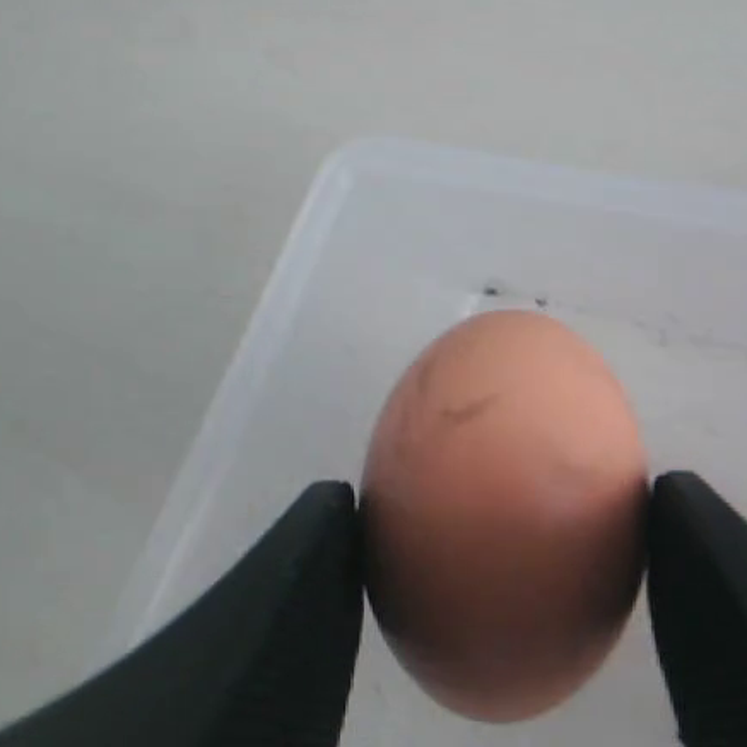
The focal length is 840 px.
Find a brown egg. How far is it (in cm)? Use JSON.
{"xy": [503, 491], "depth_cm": 10.1}
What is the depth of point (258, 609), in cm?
8.4
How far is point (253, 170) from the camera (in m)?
0.236
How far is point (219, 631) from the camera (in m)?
0.080
